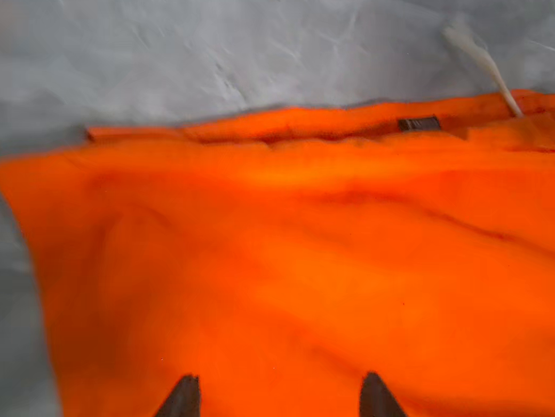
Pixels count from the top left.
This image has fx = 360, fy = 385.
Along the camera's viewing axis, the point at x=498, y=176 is 10 inches out.
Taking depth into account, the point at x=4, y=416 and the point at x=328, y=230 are 7 inches apart.
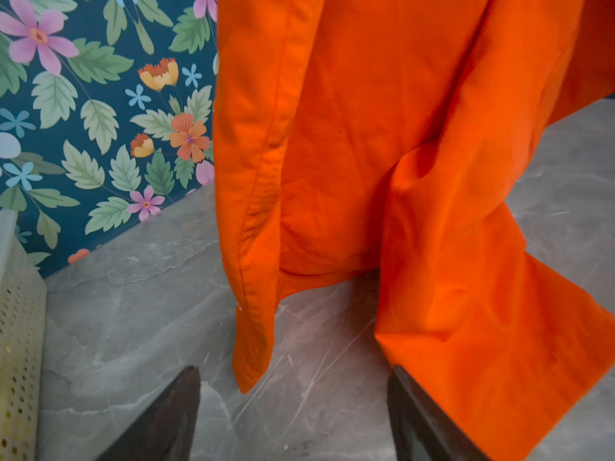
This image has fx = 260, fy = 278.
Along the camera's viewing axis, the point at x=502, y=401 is 8 inches out.
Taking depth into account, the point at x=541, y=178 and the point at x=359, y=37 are 15 inches apart.
